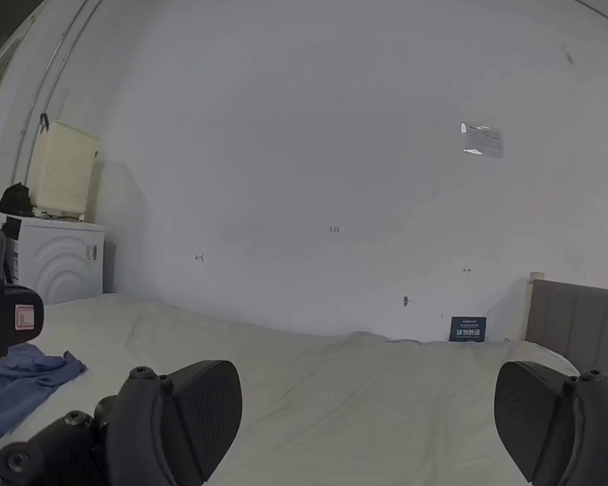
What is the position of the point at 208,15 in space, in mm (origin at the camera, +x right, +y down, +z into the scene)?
(-744, -1489, 1424)

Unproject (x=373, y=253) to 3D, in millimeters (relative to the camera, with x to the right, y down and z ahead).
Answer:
(295, 47, 1170)

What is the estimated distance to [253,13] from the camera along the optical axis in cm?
135.3

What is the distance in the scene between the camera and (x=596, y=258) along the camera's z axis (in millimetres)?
908

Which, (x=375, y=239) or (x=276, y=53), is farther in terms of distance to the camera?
(x=276, y=53)

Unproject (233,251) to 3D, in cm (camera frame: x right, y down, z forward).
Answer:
(-33.3, 4.2, 129.6)

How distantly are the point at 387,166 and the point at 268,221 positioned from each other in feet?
1.933

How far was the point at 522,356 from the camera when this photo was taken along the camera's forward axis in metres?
0.728

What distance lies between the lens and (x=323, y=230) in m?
1.215

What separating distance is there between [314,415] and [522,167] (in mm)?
1372

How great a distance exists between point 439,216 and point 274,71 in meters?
1.119

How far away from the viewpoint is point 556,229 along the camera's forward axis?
978 mm

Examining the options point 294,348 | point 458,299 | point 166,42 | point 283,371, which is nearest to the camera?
point 283,371

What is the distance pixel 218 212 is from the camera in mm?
1322

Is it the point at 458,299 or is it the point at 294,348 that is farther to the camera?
the point at 458,299

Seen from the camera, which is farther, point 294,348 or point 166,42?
point 166,42

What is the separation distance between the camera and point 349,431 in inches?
18.81

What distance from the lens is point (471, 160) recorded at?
109.0 cm

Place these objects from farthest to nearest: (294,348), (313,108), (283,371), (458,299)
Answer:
(313,108) → (458,299) → (294,348) → (283,371)

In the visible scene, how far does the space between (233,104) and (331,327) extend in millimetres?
1207

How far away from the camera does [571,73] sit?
92.9cm

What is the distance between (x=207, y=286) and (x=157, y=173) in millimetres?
683

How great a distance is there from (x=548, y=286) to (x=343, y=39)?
5.158 feet
